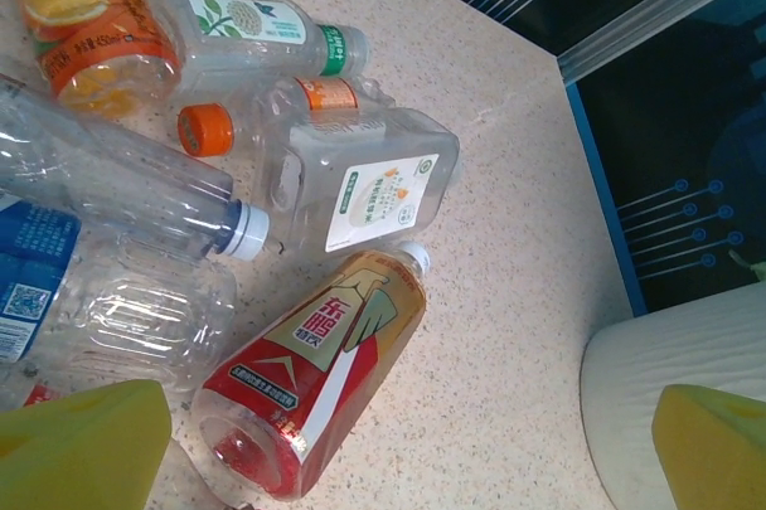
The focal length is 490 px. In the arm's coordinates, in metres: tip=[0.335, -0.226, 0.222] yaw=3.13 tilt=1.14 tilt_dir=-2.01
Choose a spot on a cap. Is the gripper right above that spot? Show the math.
Cap: pixel (203, 125)
Where the gripper would land: (114, 455)
Error right in the picture ~ -0.010 m, ignoring height (the point only appears right of the landing spot because of the viewpoint)
Error up in the picture ~ 0.166 m
Picture right, in the arm's axes = (cos(yaw), sin(yaw)) = (cos(3.13), sin(3.13)) = (-1.000, 0.012)
Picture up, in the arm's axes = (-sin(yaw), cos(yaw)) = (-0.012, -1.000)
Move = error right * picture right + error up * picture up = -0.010 * (-1.000, 0.012) + 0.166 * (-0.012, -1.000) = (0.008, -0.166) m
Goal = tip + move = (0.335, -0.226) + (0.008, -0.166) = (0.343, -0.392) m
Length of the move = sqrt(0.008**2 + (-0.166)**2) = 0.166 m
Lined up (within 0.02 m)? 0.166 >= 0.02, so no
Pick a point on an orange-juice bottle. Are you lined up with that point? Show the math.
Orange-juice bottle: pixel (107, 58)
Where the gripper would land: (114, 455)
Error right in the picture ~ -0.064 m
Error up in the picture ~ 0.167 m
Picture right, in the arm's axes = (cos(yaw), sin(yaw)) = (cos(3.13), sin(3.13)) = (-1.000, 0.012)
Picture up, in the arm's axes = (-sin(yaw), cos(yaw)) = (-0.012, -1.000)
Move = error right * picture right + error up * picture up = -0.064 * (-1.000, 0.012) + 0.167 * (-0.012, -1.000) = (0.062, -0.168) m
Goal = tip + move = (0.335, -0.226) + (0.062, -0.168) = (0.397, -0.394) m
Length of the move = sqrt(0.062**2 + (-0.168)**2) = 0.179 m
Lined up (within 0.02 m)? 0.179 >= 0.02, so no
